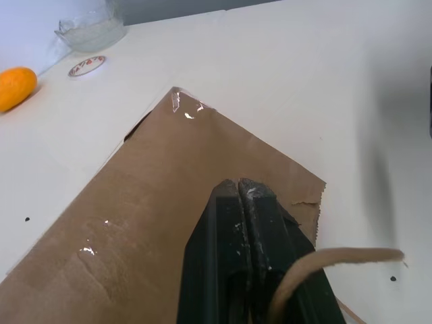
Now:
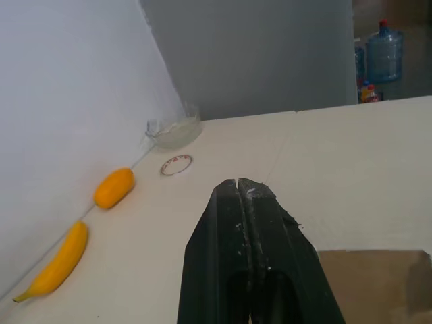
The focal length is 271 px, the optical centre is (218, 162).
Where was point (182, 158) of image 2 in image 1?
[96, 61]
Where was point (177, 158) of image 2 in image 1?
[91, 60]
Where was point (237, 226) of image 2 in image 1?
on the gripper
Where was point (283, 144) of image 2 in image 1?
[204, 39]
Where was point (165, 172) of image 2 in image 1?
[74, 74]
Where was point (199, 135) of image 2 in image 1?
[121, 38]
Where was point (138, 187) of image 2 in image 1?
[43, 91]
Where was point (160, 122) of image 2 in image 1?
[77, 24]
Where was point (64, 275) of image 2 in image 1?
out of view
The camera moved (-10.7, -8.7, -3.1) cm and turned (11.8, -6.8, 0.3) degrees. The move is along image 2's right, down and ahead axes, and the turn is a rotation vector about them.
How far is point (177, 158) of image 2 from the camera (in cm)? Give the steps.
Same point in image 1: (91, 60)
Lens distortion: small
With the camera's turn undone = (91, 60) rotated by (-11.8, 6.8, -0.3) degrees = (133, 124)
Parallax in x = 133 - 177 = -44 px
Pixels from centre = 133 - 218 = -85 px
Depth = (focal length × move right - pixels from centre × move ahead) / parallax = (271 × (-10.7) - (-85) × (-3.1)) / (-44) = (-2899.7 - 263.5) / (-44) = -3163.2 / (-44) = 71.9 cm
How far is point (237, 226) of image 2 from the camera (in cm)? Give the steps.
Same point in image 1: it moves with the camera, so can't triangulate
Depth ≈ 6.7 cm
